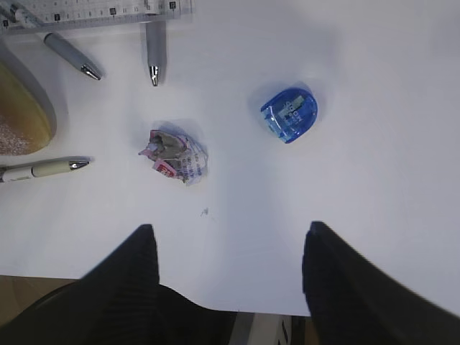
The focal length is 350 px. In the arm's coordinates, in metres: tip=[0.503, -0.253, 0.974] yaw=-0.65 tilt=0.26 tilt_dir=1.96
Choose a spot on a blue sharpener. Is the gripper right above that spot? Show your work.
Blue sharpener: pixel (290, 114)
Going straight down, the gripper lands at: (270, 131)
Gap right in the image ≈ 0.014 m
Gap up in the image ≈ 0.014 m
Image right, in the arm's axes = (cos(yaw), sin(yaw)) = (cos(-0.65), sin(-0.65)) = (0.796, -0.605)
Image up, in the arm's axes = (-sin(yaw), cos(yaw)) = (0.605, 0.796)
Move = gap right * image right + gap up * image up = 0.014 * (0.796, -0.605) + 0.014 * (0.605, 0.796) = (0.020, 0.003) m
Goal = tip + move = (0.503, -0.253) + (0.020, 0.003) = (0.523, -0.250) m
Length of the move = sqrt(0.020^2 + 0.003^2) = 0.02022 m
Lined up (within 0.02 m)? 0.02022 >= 0.02, so no
